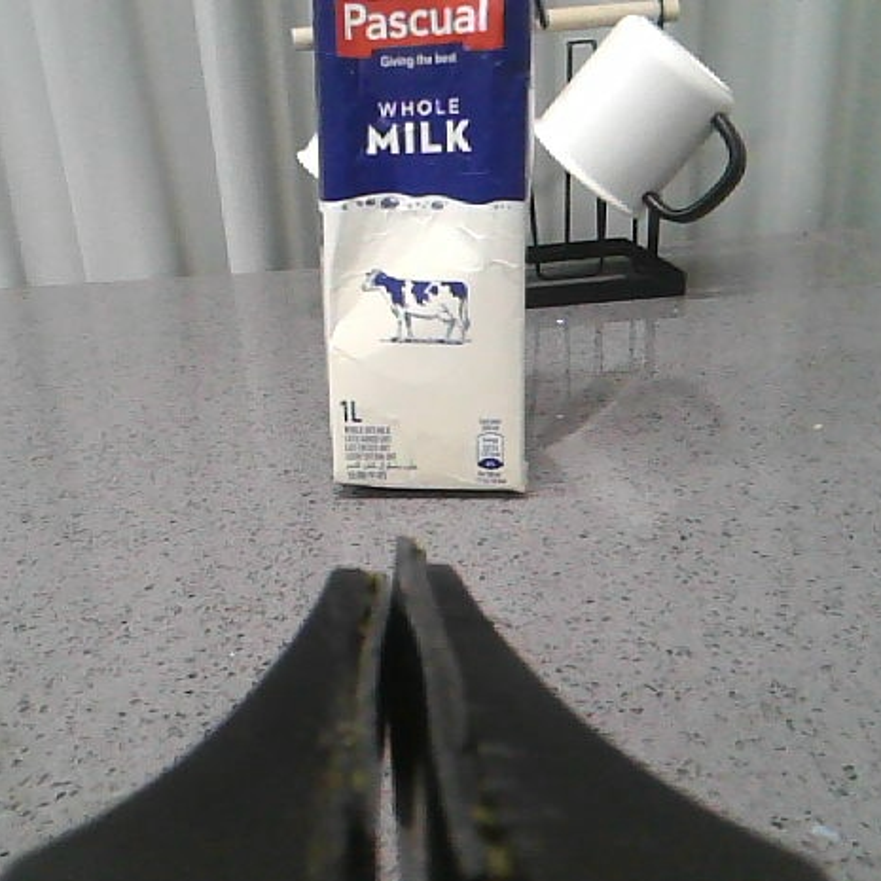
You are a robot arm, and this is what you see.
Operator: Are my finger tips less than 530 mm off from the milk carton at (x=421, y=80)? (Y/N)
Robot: Y
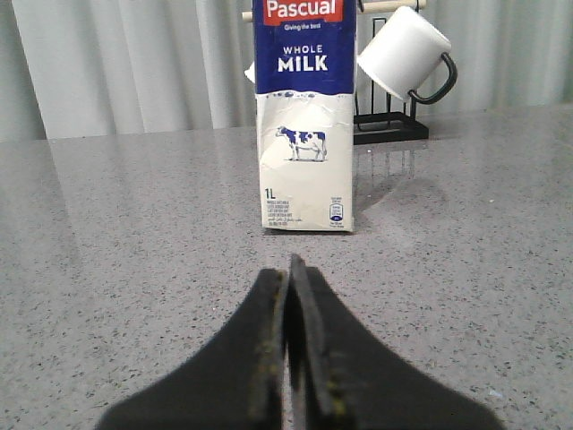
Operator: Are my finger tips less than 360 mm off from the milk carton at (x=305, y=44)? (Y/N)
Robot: Y
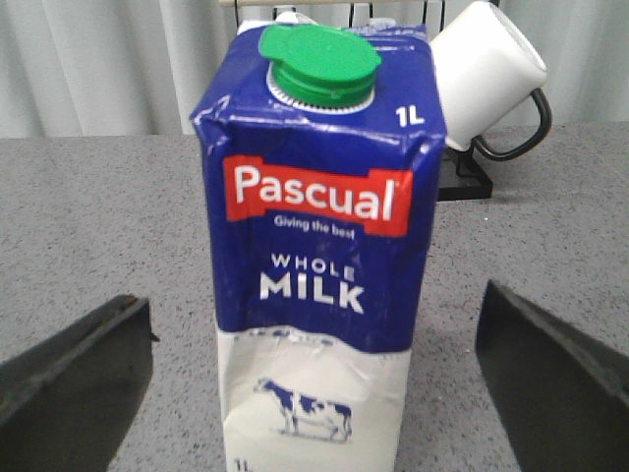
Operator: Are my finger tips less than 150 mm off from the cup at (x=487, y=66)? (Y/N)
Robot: N
